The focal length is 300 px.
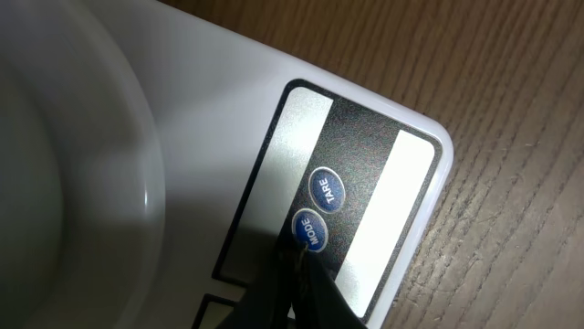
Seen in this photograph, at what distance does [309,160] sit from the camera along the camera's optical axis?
9.4 centimetres

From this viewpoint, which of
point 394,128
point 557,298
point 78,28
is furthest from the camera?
point 557,298

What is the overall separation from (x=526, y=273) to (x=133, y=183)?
147 mm

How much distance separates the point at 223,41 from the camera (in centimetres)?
8.9

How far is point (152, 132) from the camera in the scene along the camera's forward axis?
0.084m

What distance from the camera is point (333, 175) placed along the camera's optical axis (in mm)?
95

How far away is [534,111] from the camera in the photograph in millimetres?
113

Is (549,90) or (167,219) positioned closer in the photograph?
(167,219)

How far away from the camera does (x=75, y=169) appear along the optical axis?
0.257ft

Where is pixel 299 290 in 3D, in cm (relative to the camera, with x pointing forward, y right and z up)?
(8.3, 0.1, -3.5)

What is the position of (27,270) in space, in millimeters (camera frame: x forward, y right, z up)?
(81, -74, -29)

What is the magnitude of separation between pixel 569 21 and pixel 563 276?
9.9 centimetres

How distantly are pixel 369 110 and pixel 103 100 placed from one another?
7.6 cm

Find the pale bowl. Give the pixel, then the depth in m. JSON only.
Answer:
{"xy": [64, 164], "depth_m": 0.078}

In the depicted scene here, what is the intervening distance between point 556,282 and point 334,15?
0.450 ft

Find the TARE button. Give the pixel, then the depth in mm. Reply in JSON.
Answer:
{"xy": [328, 188], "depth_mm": 96}

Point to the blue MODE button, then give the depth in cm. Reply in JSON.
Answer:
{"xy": [309, 229], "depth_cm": 9.7}

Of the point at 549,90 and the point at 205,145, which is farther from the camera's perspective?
the point at 549,90

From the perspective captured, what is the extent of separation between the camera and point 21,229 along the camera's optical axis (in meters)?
0.080

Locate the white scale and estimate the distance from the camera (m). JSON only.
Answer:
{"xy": [238, 83], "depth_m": 0.090}

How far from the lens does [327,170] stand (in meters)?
0.095
